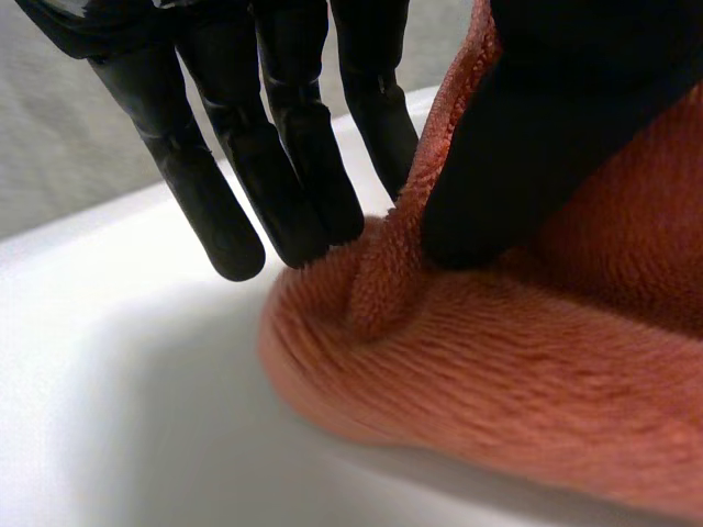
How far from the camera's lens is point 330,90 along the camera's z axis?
70.8 centimetres

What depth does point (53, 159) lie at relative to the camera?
1.514 ft

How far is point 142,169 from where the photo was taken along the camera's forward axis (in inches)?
20.70

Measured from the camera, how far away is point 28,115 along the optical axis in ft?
1.45

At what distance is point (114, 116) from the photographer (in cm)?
49.7

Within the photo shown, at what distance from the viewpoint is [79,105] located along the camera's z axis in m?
0.47

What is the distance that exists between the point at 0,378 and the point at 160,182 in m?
0.41

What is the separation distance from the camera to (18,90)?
43.3 centimetres

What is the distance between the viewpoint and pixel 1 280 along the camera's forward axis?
27.1cm

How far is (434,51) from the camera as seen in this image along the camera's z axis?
0.87m

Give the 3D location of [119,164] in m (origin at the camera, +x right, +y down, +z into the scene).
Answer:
(-0.276, -0.122, 0.507)

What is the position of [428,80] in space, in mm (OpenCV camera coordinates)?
(156, -381, 876)

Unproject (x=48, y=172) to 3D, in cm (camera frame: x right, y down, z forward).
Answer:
(-32.8, -10.2, 46.1)
